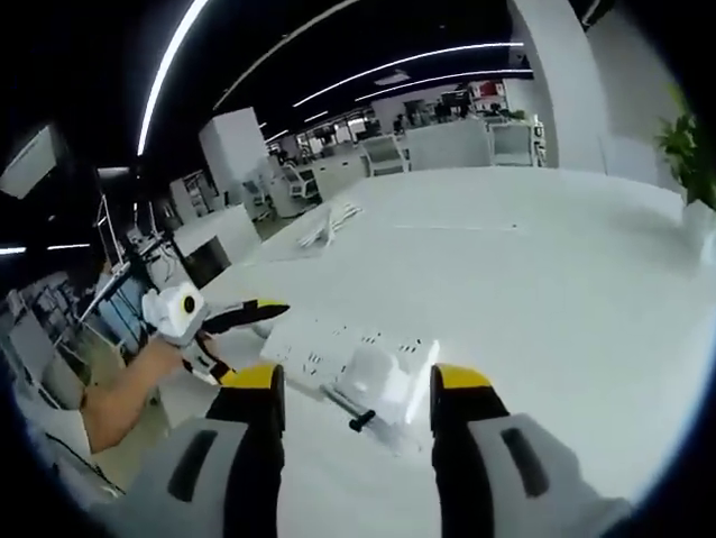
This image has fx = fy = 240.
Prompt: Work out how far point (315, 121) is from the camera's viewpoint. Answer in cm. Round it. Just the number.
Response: 429

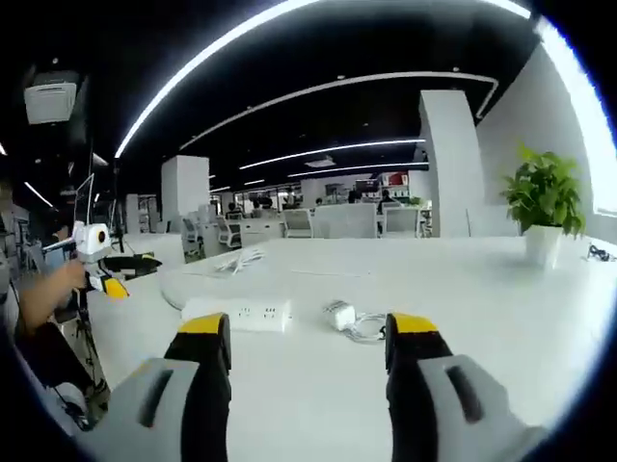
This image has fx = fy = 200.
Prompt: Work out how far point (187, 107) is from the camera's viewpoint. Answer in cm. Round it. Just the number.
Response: 248

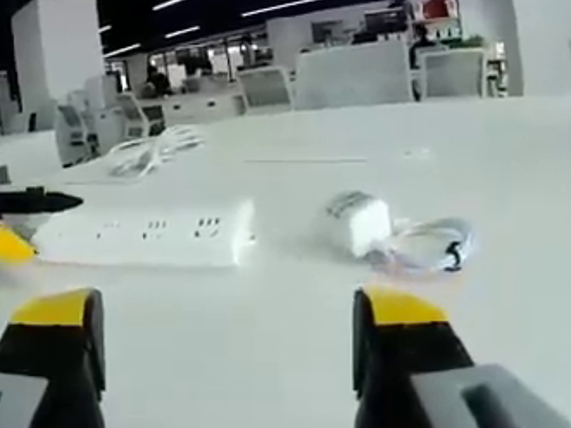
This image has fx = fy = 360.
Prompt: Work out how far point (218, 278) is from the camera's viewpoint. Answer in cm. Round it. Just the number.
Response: 26

